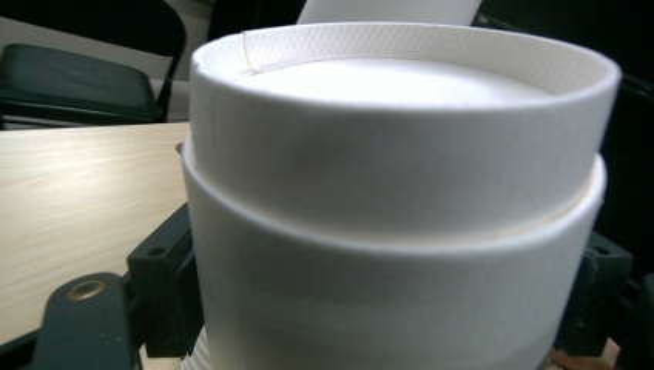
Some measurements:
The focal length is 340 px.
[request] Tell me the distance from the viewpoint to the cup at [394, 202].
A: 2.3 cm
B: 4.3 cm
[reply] B
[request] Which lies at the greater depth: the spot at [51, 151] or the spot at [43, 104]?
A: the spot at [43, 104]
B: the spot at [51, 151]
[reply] A
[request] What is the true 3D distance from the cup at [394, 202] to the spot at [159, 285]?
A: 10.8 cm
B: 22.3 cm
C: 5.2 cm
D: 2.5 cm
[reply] C
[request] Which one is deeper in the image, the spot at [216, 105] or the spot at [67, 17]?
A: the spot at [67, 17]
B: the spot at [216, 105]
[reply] A
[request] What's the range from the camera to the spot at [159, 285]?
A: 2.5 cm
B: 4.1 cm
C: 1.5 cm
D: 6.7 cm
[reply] D
